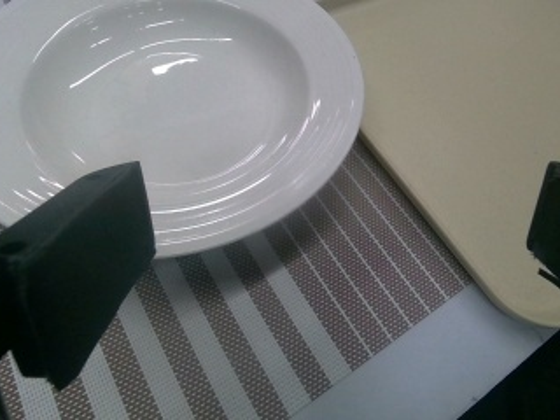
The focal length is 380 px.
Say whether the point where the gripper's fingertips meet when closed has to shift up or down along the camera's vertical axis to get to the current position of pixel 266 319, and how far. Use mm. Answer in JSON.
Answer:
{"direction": "down", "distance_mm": 57}

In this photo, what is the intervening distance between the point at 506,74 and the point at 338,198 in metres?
0.170

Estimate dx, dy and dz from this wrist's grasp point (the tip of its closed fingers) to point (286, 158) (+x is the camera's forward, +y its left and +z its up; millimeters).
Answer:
(94, 12, 23)

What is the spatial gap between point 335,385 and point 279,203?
87 mm

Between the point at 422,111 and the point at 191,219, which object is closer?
the point at 191,219

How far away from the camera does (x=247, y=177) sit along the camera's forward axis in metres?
0.203

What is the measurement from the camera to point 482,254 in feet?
0.658

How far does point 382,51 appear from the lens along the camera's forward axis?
27.1 cm

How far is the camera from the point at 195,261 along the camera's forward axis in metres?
0.197

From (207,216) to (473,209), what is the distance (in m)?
0.150

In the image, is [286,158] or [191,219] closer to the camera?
[191,219]

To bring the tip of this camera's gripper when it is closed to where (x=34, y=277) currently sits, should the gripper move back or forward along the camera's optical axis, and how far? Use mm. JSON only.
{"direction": "back", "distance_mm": 48}

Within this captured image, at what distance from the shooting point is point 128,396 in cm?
16.8

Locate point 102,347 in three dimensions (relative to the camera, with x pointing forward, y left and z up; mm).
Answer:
(178, 79, -62)

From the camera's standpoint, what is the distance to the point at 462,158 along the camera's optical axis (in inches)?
9.03

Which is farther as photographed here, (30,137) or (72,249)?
(30,137)

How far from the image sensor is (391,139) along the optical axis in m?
0.235

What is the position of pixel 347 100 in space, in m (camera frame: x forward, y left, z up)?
(0.212, -0.038, 0.062)

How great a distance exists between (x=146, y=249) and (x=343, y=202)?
145 millimetres

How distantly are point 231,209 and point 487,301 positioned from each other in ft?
0.460

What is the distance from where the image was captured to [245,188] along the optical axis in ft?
0.632

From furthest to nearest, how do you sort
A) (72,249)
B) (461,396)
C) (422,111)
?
1. (422,111)
2. (461,396)
3. (72,249)

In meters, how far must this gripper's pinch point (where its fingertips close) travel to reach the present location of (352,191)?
0.115

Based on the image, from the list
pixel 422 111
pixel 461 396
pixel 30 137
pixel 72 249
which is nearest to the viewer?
pixel 72 249

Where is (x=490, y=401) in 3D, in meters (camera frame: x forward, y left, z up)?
(0.167, -0.098, -0.090)

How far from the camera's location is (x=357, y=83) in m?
0.216

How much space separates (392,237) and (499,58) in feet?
0.589
